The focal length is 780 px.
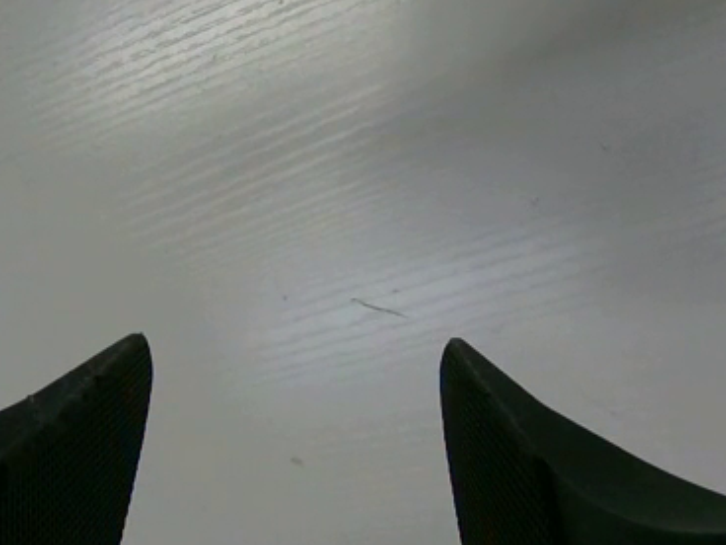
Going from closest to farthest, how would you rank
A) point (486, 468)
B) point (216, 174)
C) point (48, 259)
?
point (486, 468) → point (216, 174) → point (48, 259)

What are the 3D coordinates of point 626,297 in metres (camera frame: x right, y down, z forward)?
(0.073, 0.007, 0.218)

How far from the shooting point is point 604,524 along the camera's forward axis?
0.07 m

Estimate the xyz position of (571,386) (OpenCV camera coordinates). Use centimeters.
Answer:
(6.2, 3.4, 23.5)

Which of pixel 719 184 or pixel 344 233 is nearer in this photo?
pixel 719 184

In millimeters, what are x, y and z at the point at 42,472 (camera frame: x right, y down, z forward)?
(-39, 24, 91)

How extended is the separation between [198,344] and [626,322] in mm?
135

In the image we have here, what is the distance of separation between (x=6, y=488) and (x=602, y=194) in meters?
0.17

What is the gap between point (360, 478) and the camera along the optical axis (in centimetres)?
27.1

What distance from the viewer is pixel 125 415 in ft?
0.42

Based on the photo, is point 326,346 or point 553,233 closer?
point 553,233

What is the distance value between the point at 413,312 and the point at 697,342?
80 millimetres

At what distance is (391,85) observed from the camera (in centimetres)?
20.3

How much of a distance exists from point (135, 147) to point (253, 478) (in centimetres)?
12.8

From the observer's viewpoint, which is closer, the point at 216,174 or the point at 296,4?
the point at 296,4

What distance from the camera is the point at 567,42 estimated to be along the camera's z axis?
0.19 metres

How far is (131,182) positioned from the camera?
23.4cm

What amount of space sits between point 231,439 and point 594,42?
0.18 meters

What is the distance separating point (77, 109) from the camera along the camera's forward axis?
0.23m

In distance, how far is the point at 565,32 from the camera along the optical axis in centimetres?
18.8

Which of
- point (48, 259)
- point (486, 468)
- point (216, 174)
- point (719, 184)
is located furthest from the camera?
point (48, 259)

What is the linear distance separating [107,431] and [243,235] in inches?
4.78

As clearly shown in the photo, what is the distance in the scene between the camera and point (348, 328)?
24.2cm
